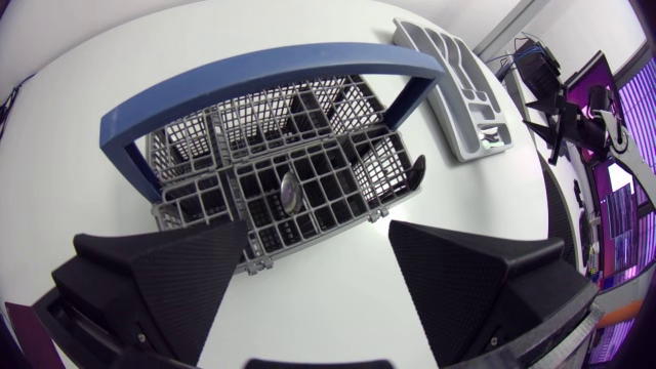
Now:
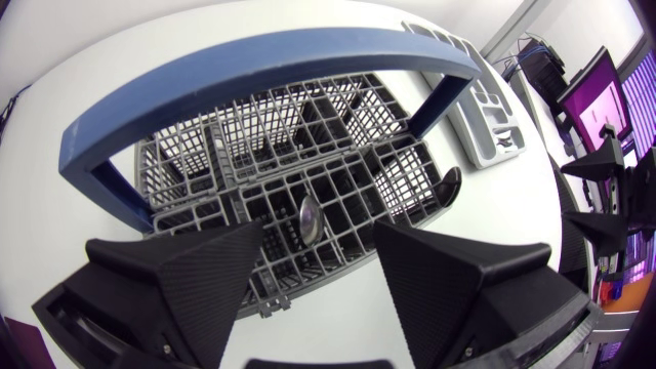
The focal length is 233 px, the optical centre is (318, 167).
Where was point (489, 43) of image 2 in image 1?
[483, 42]
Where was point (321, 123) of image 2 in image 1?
[306, 114]
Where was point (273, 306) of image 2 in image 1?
[258, 266]
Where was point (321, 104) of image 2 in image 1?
[307, 97]
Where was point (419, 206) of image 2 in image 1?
[389, 188]
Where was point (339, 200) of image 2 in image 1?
[317, 179]
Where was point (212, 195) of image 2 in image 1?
[212, 171]
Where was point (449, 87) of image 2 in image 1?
[416, 86]
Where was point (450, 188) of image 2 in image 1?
[417, 173]
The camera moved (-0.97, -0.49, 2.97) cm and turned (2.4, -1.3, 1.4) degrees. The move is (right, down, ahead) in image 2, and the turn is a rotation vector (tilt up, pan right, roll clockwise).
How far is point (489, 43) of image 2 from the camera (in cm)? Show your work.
In image 1: (483, 42)
Lens distortion: too large to triangulate
Estimated depth ≈ 59.7 cm
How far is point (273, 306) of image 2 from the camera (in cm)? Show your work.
In image 1: (258, 266)
Lens distortion: too large to triangulate
Estimated depth ≈ 11.3 cm
